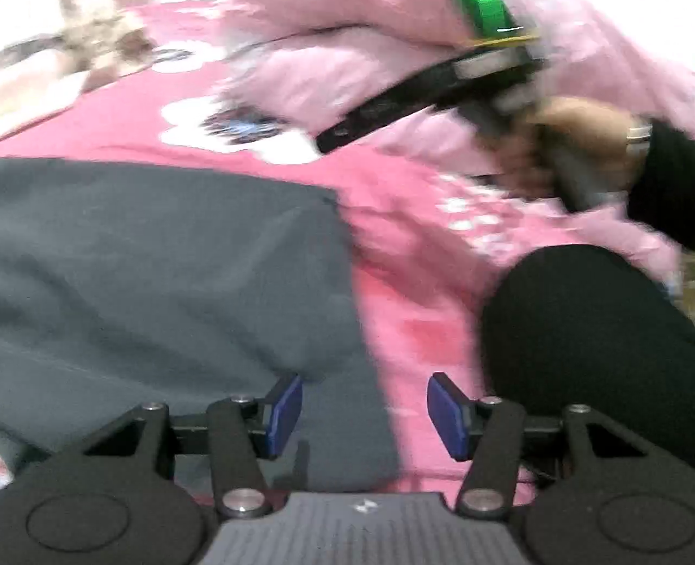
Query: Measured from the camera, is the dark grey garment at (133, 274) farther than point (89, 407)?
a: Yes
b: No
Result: a
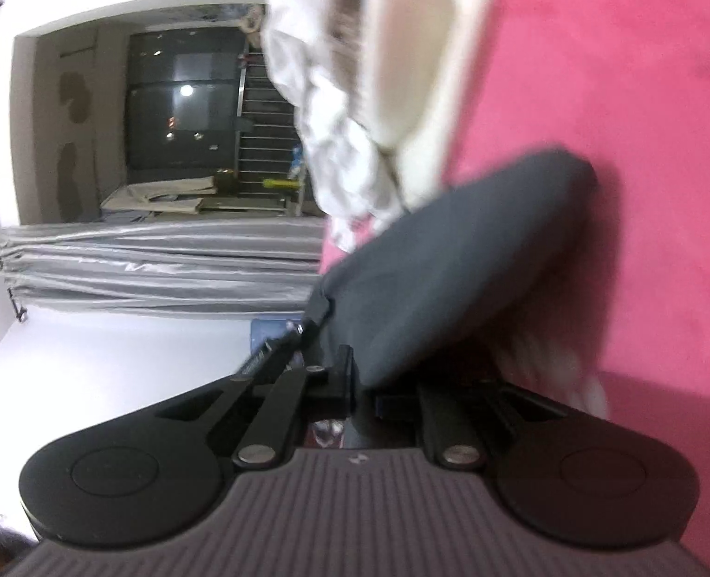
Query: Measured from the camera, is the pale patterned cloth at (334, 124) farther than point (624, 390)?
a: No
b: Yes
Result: b
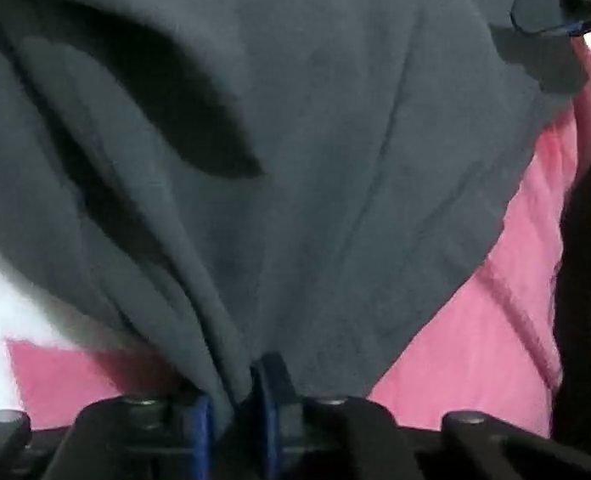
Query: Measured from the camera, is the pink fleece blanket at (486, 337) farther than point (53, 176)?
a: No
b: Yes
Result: b
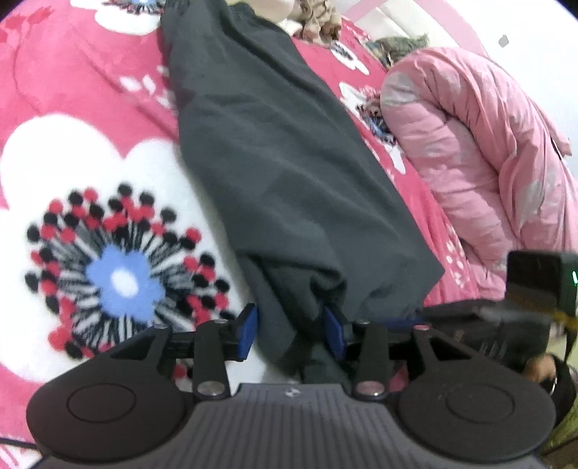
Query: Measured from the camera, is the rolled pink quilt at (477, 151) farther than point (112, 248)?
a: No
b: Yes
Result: b
